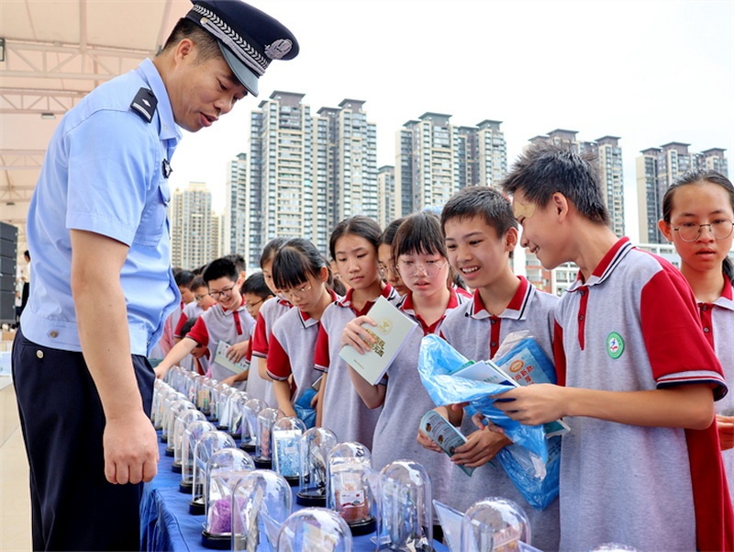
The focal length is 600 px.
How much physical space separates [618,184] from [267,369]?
8.22 feet

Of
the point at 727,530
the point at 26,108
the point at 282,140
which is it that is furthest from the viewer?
the point at 282,140

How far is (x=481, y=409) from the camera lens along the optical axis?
1158 mm

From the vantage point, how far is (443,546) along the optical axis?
1.13 metres

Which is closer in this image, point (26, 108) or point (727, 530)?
point (727, 530)

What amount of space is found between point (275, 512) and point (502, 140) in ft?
25.7

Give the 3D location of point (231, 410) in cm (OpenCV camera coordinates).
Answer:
(-53, 52, 236)

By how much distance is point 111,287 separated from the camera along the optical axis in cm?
104

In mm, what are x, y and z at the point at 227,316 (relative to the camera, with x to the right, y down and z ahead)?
(-885, 255, 3811)

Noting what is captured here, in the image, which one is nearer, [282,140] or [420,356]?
[420,356]

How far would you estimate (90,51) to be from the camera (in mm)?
6039

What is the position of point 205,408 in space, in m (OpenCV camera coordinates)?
(-0.76, 0.62, 2.83)

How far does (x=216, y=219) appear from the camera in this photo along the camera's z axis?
15.4m

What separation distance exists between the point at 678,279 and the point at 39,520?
1313 mm

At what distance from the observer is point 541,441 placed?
3.76 ft

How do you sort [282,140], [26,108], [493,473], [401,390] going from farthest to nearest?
[282,140] > [26,108] > [401,390] > [493,473]

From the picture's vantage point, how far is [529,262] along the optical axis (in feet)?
5.08

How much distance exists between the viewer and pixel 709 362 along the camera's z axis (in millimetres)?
1016

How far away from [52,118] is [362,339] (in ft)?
25.9

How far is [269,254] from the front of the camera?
120 inches

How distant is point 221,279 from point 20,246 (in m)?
23.0

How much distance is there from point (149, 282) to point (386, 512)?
656mm

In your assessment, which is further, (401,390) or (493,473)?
(401,390)
